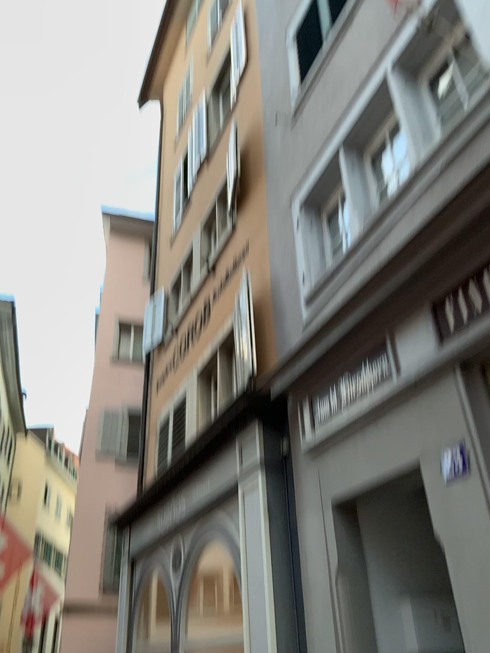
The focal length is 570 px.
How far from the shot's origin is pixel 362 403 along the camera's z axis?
388 centimetres

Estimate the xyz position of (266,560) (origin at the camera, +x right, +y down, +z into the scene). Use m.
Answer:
(0.18, 1.92, 4.67)

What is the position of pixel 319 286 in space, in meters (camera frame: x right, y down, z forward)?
(0.63, -0.34, 4.76)

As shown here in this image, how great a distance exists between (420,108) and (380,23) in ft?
2.78

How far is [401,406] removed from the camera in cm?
355

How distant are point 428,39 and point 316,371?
255 centimetres

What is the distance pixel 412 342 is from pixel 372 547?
66.6 inches

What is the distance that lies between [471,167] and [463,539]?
1978 mm

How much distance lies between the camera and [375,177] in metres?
4.65

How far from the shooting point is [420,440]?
3.34 metres

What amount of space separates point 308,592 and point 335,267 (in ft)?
8.21

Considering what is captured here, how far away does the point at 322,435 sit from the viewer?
14.3 feet

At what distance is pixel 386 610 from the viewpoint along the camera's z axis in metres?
3.95

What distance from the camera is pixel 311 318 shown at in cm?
467

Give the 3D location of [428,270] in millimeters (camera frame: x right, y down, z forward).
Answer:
(1058, -322, 3259)

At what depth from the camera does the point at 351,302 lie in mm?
3612

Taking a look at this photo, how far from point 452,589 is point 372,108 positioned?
348cm

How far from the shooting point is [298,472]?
15.5ft
